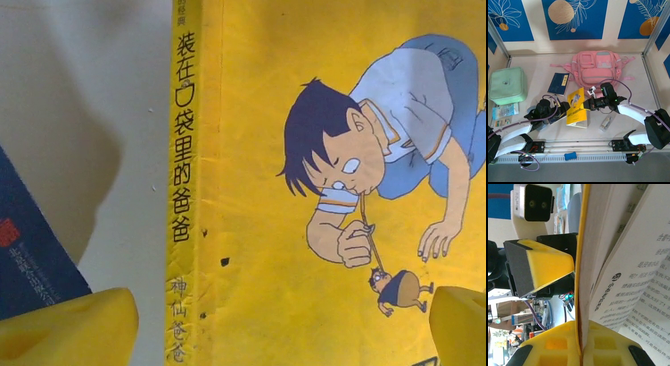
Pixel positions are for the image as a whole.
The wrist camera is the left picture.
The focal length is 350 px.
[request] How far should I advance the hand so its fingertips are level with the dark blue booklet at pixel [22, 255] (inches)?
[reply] 0.6 in
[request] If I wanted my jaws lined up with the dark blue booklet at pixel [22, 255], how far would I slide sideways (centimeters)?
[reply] left 7.9 cm
